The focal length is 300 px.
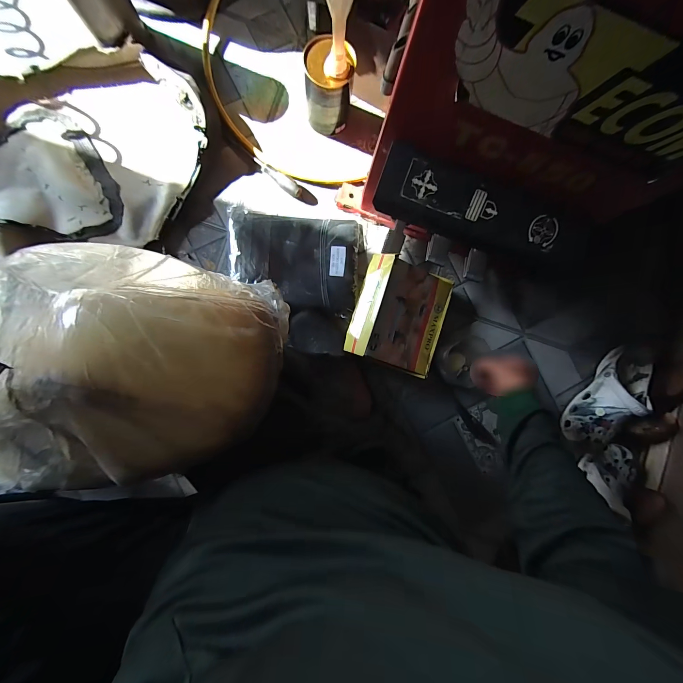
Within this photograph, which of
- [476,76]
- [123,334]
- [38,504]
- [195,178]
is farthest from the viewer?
[195,178]

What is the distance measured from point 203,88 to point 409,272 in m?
0.62

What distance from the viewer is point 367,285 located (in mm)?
630

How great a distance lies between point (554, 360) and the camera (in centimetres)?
73.9

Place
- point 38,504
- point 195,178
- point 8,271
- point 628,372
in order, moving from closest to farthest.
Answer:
point 38,504 < point 8,271 < point 195,178 < point 628,372

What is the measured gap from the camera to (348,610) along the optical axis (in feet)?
0.63

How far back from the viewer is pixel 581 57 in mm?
283

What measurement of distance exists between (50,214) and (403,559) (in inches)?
35.81

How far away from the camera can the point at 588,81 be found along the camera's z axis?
300 millimetres

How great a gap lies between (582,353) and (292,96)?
3.104 feet

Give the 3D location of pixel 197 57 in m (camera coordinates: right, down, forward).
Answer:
(-0.330, -0.651, 0.687)

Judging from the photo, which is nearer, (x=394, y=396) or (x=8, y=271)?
(x=8, y=271)

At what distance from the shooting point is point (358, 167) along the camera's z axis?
0.69 metres

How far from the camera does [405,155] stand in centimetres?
45.0

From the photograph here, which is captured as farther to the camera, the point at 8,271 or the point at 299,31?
the point at 299,31

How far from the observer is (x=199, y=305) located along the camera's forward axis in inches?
12.05

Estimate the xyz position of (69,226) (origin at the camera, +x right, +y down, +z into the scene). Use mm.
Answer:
(-575, -242, 632)

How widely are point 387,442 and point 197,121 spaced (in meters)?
0.79

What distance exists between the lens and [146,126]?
0.67m

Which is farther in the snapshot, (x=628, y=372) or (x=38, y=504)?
(x=628, y=372)

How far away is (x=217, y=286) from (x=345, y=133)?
58.6 centimetres

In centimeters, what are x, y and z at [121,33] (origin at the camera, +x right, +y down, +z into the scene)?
(-45.6, -63.9, 62.1)

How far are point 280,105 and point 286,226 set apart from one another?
31.0 cm
